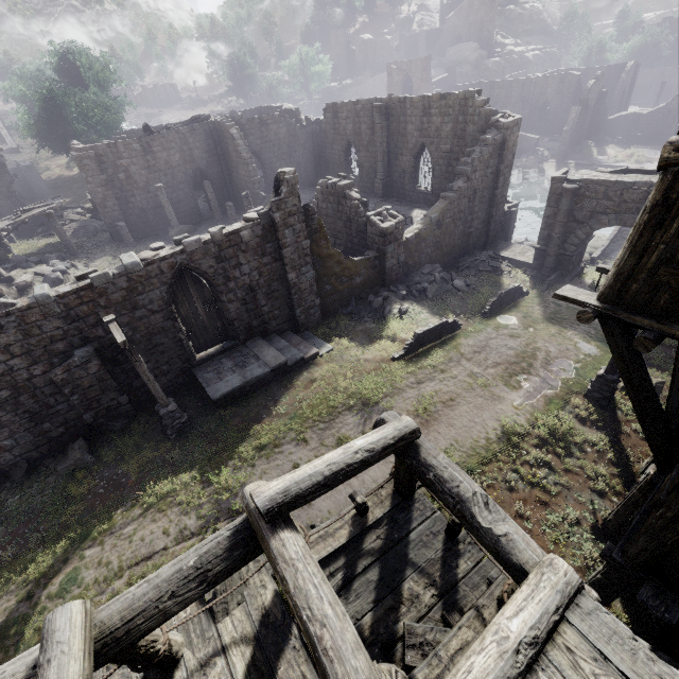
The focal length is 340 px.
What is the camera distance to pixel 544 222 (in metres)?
18.9

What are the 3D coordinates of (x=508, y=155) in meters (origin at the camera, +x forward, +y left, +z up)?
(20.23, -10.09, 10.97)

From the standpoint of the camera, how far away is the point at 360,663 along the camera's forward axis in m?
2.78

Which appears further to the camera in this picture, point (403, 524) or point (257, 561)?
point (403, 524)

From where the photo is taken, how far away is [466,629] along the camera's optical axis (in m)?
5.13

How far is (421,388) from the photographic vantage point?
41.0ft

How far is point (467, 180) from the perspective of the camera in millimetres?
19516

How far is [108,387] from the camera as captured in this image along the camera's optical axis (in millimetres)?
11859

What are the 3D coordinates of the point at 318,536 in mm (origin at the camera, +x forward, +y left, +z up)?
(6168, 376, -3575)

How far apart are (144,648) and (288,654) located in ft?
6.62

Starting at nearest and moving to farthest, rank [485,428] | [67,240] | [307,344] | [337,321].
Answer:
[485,428] < [307,344] < [337,321] < [67,240]

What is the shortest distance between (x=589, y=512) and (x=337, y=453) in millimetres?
8397

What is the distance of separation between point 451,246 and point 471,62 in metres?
77.4

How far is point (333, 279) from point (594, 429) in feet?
38.2

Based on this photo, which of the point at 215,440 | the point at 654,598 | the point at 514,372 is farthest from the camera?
the point at 514,372

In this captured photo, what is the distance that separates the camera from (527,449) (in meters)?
10.4

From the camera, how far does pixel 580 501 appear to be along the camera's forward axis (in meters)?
9.02

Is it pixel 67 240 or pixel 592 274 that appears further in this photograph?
pixel 67 240

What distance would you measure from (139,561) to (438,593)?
24.7ft

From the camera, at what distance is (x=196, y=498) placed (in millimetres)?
9781

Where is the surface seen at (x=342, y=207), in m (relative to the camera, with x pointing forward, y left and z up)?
(18.92, -0.15, 7.36)

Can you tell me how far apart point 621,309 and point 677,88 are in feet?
283

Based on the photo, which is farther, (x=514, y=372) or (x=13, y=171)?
(x=13, y=171)
